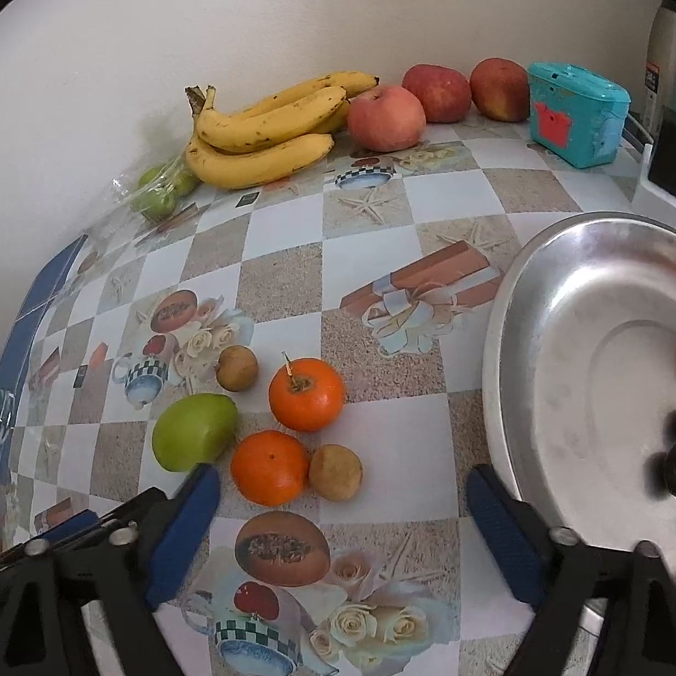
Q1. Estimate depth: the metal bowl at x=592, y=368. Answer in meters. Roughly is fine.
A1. 0.14 m

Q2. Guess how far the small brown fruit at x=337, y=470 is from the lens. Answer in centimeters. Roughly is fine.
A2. 14 cm

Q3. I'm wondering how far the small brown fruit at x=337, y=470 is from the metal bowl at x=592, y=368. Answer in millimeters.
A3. 141 mm

